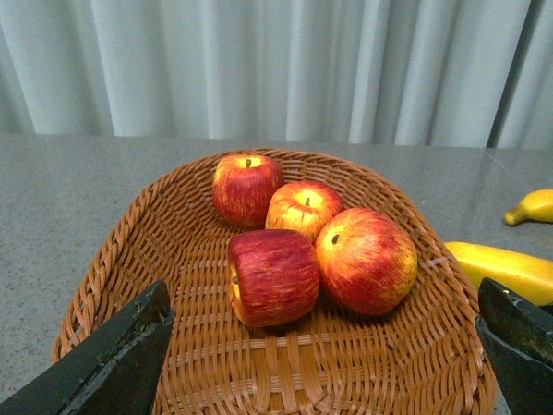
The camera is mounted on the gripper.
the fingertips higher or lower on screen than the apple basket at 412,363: higher
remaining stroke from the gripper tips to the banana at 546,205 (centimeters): 27.9
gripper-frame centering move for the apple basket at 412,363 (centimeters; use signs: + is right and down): (6.9, 12.5)
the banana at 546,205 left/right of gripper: right
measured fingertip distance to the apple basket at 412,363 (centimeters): 15.9
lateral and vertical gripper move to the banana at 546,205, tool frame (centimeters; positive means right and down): (28.7, 13.5)
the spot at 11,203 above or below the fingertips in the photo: above
